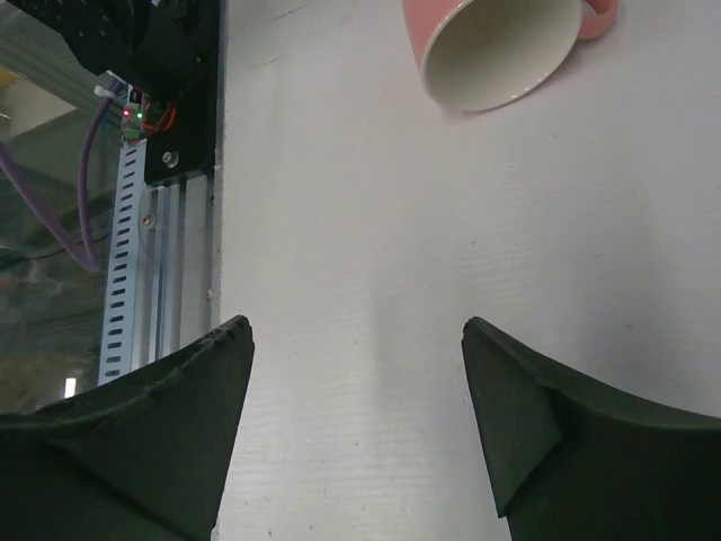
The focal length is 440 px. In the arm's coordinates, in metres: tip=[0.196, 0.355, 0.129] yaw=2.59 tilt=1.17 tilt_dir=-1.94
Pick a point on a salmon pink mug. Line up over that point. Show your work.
Salmon pink mug: at (484, 53)
Going straight down, the gripper lands at: (439, 350)
Offset right in the image ≈ 0.040 m
Offset up in the image ≈ 0.176 m
Image right, in the arm's axes = (cos(yaw), sin(yaw)) = (cos(2.59), sin(2.59)) = (-0.852, 0.524)
Image up, in the arm's axes = (-sin(yaw), cos(yaw)) = (-0.524, -0.852)
Move = offset right * image right + offset up * image up = 0.040 * (-0.852, 0.524) + 0.176 * (-0.524, -0.852) = (-0.126, -0.129) m
Target = tip + move = (0.196, 0.355) + (-0.126, -0.129) = (0.070, 0.226) m
Length of the move = sqrt((-0.126)^2 + (-0.129)^2) = 0.180 m
Lined up before the move (within 0.02 m)? 0.180 >= 0.02, so no
